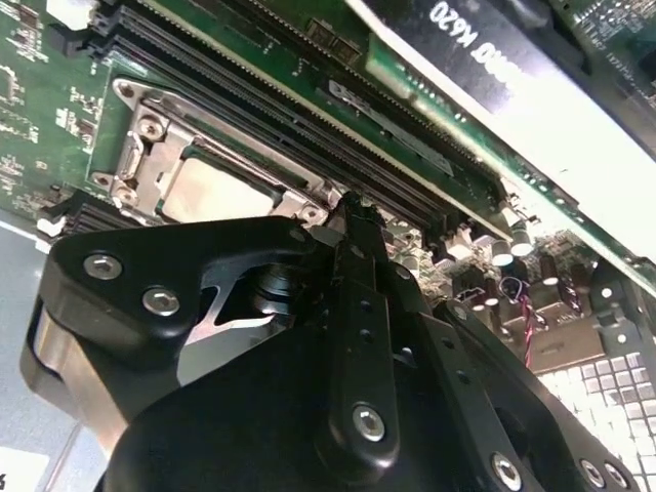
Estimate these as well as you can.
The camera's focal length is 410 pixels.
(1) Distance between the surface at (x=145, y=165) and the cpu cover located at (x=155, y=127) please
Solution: Around 2.3cm.
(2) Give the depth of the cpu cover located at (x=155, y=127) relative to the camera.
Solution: The depth is 14.4cm.
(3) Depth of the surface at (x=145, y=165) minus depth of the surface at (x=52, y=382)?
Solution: About 8.5cm.
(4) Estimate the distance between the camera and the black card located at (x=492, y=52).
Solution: Its depth is about 5.0cm.
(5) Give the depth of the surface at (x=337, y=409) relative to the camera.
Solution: The surface at (x=337, y=409) sits about 6.2cm away.
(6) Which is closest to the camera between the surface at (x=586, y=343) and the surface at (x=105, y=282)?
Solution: That would be the surface at (x=105, y=282).
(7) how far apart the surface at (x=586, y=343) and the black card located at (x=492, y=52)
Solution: ~17.3cm
